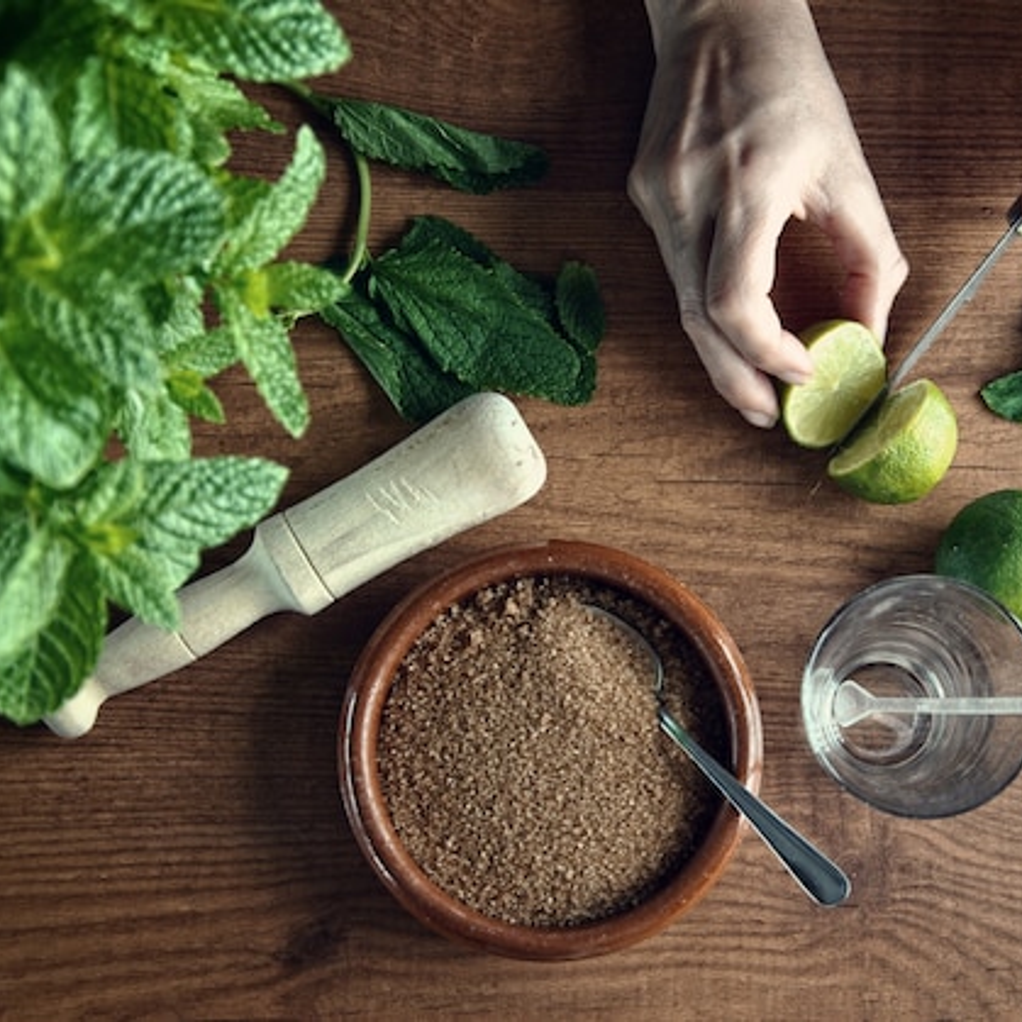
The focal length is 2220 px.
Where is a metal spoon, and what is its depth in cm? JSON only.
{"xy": [740, 796], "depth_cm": 73.5}
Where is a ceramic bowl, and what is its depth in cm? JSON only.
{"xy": [369, 767], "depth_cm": 73.5}
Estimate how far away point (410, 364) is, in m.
0.77
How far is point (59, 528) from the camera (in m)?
0.57
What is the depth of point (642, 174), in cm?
76.9
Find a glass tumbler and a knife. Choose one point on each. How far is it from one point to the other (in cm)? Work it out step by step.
Glass tumbler: pixel (920, 667), depth ≈ 79.1 cm
Knife: pixel (984, 269), depth ≈ 77.2 cm
Gap across the image ≈ 14.1 cm
Depth gap = 79.1 - 77.2 = 1.9 cm
Total distance = √(gap across the image² + depth gap²) = √(14.1² + 1.9²) = 14.2 cm
